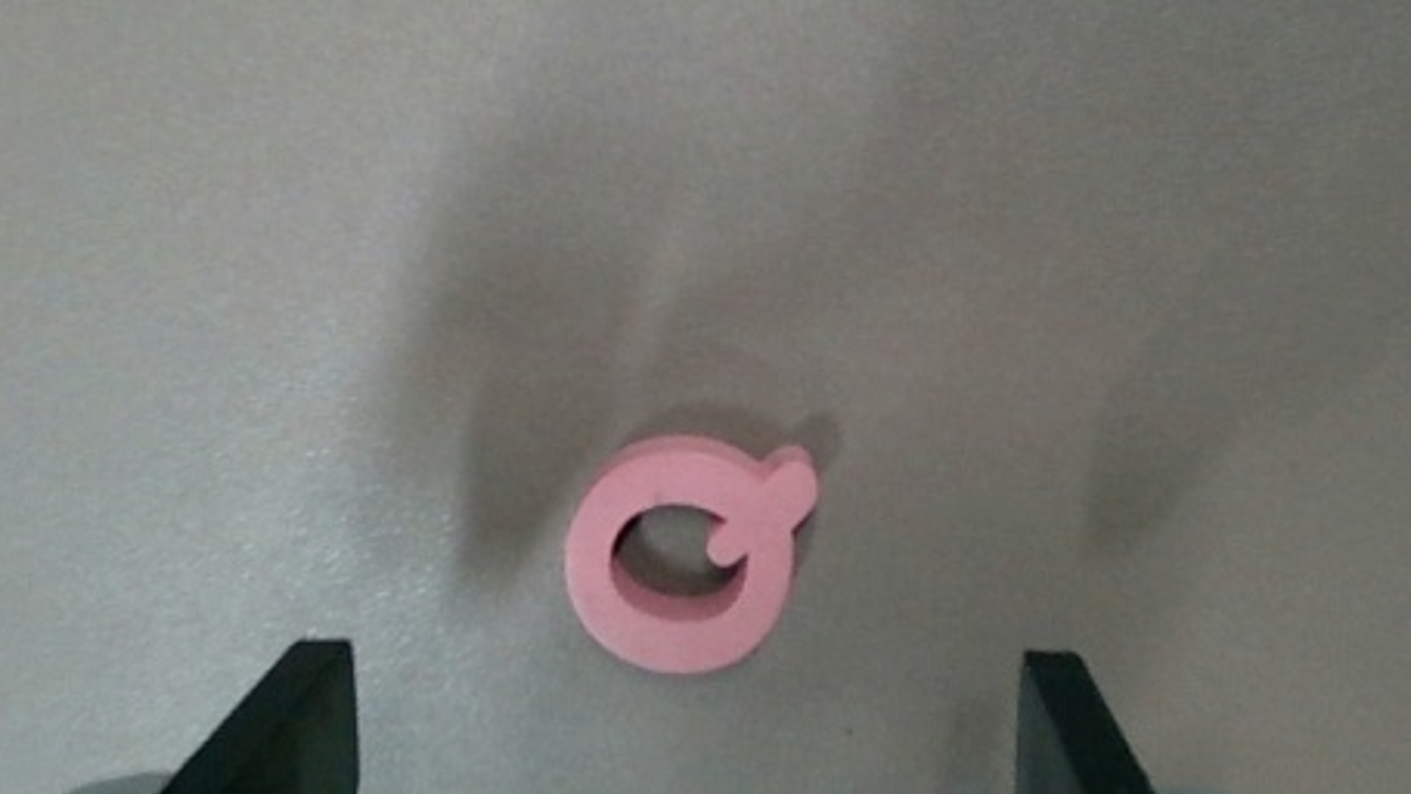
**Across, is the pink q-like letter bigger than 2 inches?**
no

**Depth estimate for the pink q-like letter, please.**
around 6.5 inches

